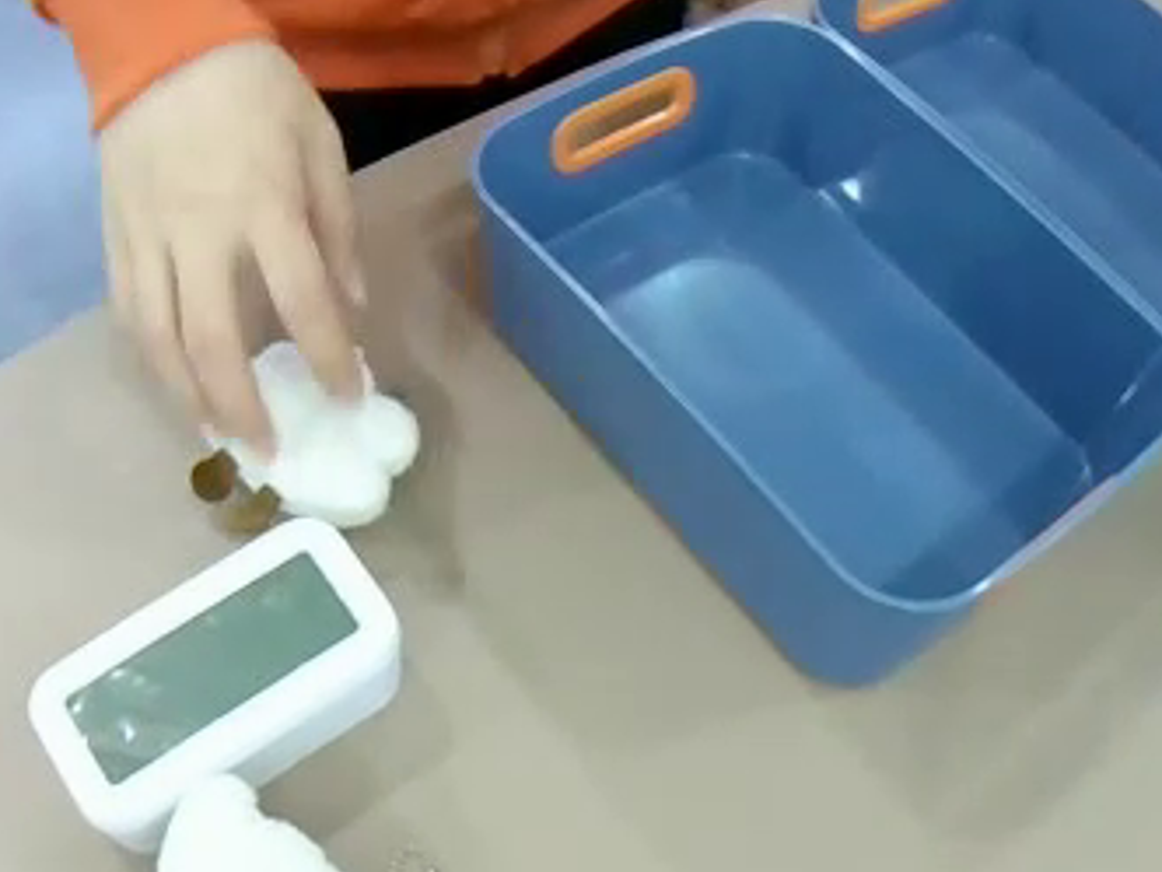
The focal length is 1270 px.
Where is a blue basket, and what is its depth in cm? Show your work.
Location: (841, 358)
Opposite edges: (596, 72), (1026, 551)
Size in the image = √((1026 - 596)² + (551 - 72)²) = 644 px
True size ≈ 28.9 cm
Distance from the camera = focal length × true size / size in the image = 1270 × 28.9 / 644 = 57.0 cm
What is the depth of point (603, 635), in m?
0.516
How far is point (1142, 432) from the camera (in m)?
0.528
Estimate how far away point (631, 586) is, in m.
0.528
